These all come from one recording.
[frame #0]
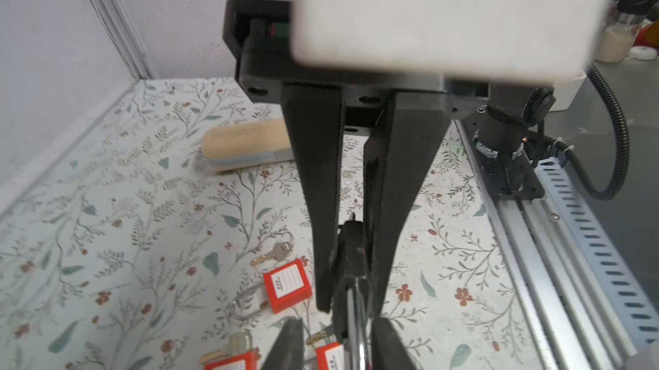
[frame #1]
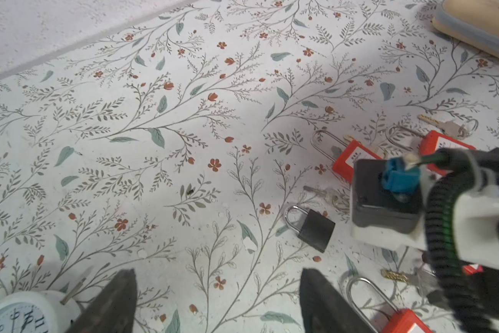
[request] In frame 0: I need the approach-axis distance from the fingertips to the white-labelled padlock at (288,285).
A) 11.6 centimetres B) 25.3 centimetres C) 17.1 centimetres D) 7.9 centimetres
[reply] C)
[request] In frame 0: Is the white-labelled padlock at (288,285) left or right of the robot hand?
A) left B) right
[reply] A)
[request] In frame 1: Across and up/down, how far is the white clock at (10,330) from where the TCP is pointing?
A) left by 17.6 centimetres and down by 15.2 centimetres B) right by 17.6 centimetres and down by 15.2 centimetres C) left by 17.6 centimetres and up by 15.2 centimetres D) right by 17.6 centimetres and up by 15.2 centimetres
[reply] A)
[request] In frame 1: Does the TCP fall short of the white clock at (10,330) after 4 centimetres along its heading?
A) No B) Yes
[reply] B)
